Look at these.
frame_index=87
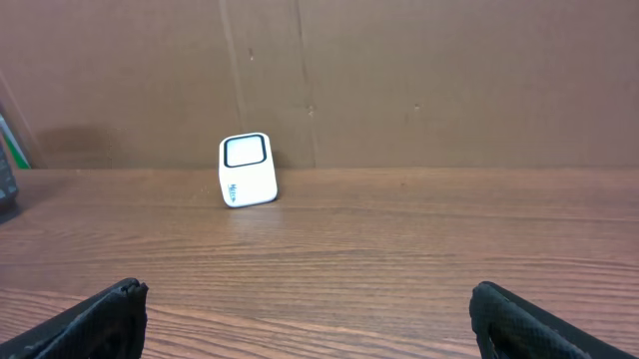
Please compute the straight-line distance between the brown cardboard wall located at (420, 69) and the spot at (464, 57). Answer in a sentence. The distance is about 6.8 centimeters.
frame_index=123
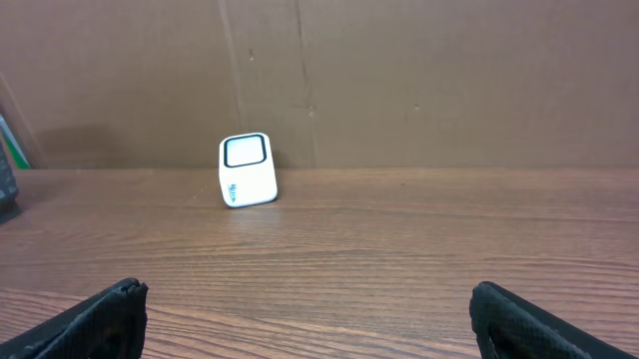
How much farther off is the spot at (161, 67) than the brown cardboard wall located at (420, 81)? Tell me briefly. Something like 10.5 centimeters.
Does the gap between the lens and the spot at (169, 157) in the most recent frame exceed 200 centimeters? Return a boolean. False
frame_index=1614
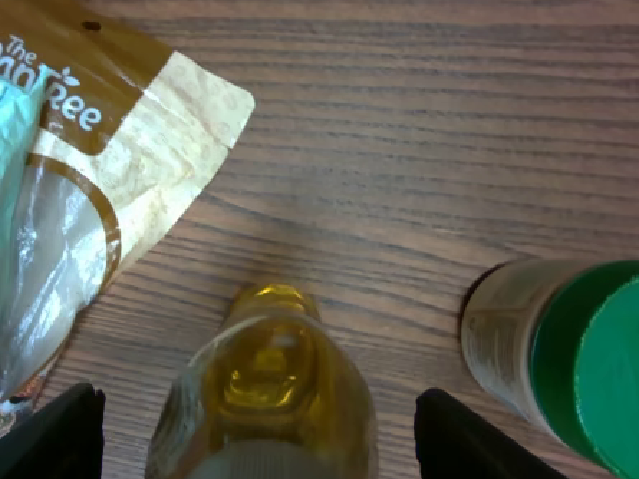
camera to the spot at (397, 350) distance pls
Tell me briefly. About 21.5 centimeters.
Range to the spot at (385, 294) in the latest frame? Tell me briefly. 21.5 centimeters, roughly.
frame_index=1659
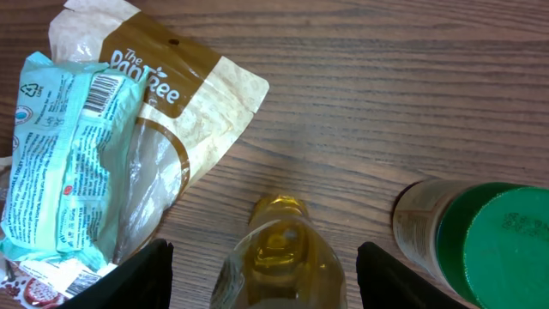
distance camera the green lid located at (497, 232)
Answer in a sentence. I'd estimate 12.6 centimeters.
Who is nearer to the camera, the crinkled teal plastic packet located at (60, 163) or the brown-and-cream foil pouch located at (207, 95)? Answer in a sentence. The crinkled teal plastic packet sits closer.
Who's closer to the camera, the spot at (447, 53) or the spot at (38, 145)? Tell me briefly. The spot at (38, 145), I think.
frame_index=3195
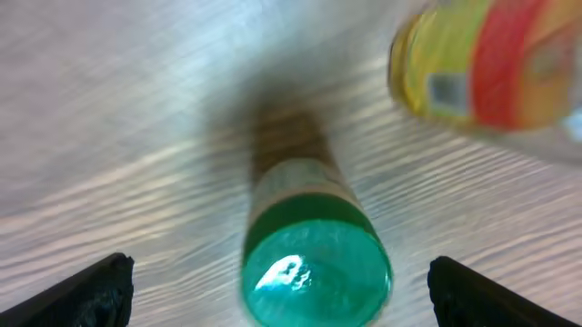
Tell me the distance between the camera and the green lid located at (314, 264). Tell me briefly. 11.8 centimeters, roughly.
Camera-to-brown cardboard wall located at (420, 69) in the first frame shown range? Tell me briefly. Estimated at 53.5 centimeters.
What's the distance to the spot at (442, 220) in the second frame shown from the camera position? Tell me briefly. Close to 44.2 centimeters.
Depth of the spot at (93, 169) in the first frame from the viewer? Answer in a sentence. Its depth is about 80.4 centimeters.
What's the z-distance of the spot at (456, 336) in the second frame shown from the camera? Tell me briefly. Roughly 28.2 centimeters.
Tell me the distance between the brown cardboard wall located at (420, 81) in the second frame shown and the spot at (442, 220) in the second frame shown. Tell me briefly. About 24.4 centimeters apart.
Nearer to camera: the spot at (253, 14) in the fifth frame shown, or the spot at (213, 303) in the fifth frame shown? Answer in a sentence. That's the spot at (253, 14) in the fifth frame shown.
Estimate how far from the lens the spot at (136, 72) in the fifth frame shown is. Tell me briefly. Close to 17.2 centimeters.
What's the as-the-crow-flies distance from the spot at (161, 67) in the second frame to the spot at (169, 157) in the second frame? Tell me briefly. Estimated: 20.4 centimeters.
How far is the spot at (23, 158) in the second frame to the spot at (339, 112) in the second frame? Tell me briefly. Roughly 88.4 centimeters.
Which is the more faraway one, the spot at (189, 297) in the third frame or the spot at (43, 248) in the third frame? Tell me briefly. Looks like the spot at (189, 297) in the third frame.
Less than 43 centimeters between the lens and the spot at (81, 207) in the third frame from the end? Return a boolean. True
